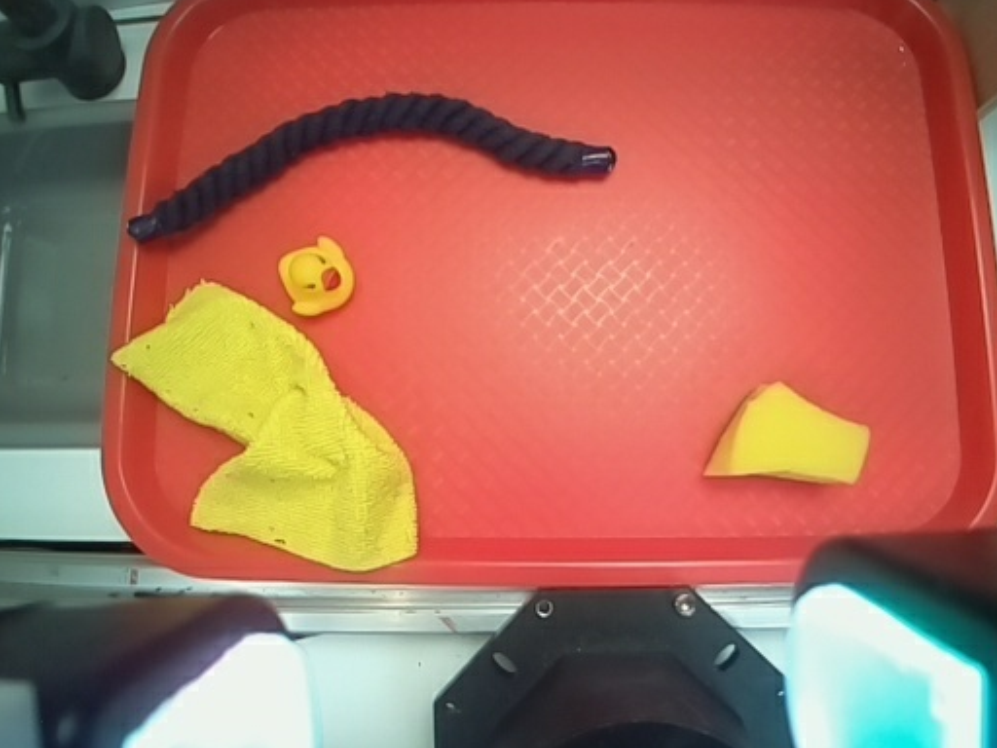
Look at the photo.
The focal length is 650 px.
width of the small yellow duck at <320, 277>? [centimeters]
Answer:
3.2cm.
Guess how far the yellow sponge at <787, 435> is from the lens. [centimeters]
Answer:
28.6cm.
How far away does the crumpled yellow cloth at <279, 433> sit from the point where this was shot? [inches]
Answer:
10.7in.
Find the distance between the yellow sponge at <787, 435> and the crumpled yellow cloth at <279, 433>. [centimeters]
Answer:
22.2cm.
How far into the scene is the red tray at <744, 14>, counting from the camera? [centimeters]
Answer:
33.3cm.
